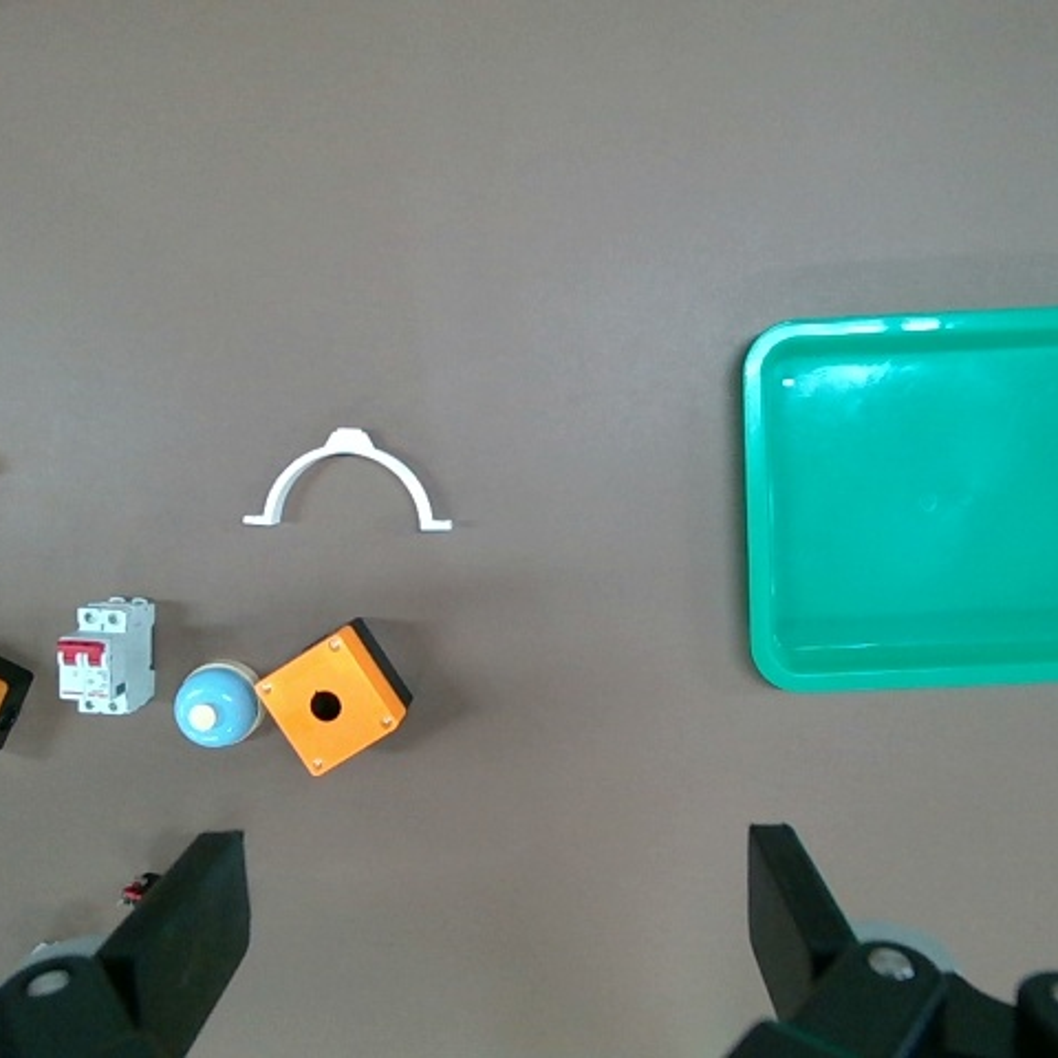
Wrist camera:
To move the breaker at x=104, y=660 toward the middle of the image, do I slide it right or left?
right

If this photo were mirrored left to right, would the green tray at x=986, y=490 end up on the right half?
no

